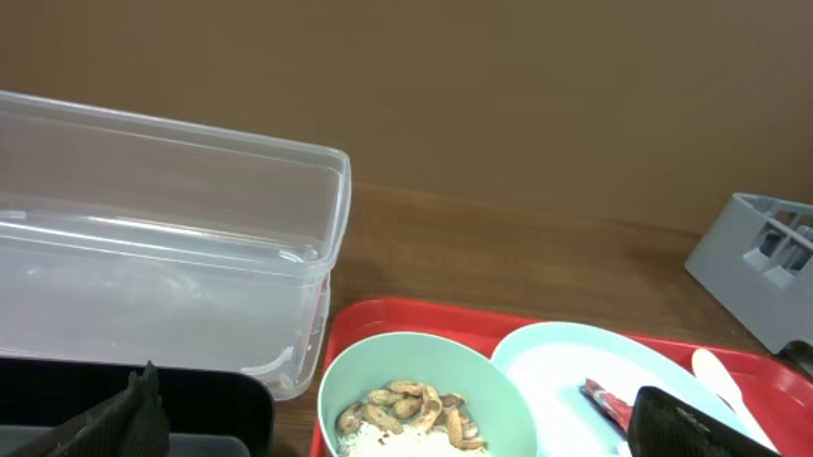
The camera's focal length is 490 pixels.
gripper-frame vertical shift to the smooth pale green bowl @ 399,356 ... 13 cm down
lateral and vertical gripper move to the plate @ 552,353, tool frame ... 12 cm right / 17 cm down
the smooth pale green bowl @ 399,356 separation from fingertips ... 22 cm
